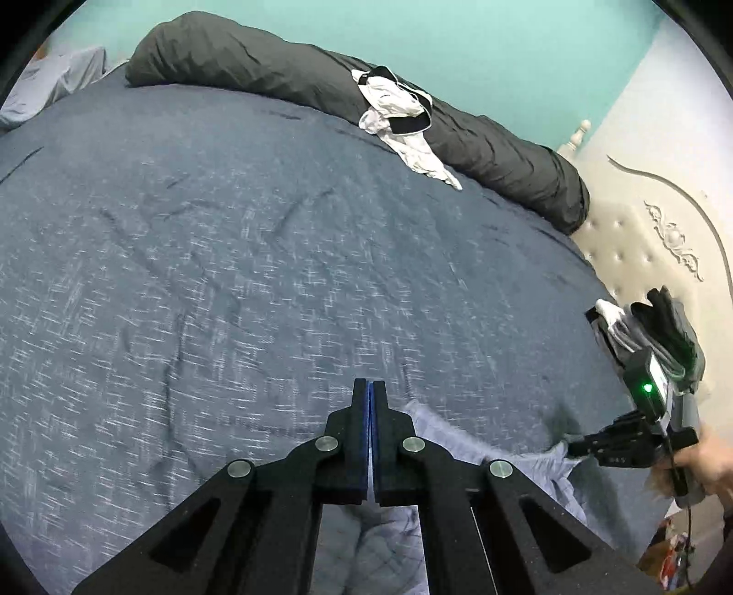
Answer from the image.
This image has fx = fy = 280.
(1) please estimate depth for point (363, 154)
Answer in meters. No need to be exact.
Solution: Somewhere near 0.53 meters.
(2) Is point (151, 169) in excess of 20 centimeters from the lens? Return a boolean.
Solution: true
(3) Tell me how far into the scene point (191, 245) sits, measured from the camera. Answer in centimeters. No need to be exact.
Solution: That's 21 centimeters.
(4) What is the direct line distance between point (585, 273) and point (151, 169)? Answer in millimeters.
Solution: It comes to 1168 millimeters.
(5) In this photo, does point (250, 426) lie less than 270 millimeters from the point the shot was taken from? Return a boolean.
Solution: true
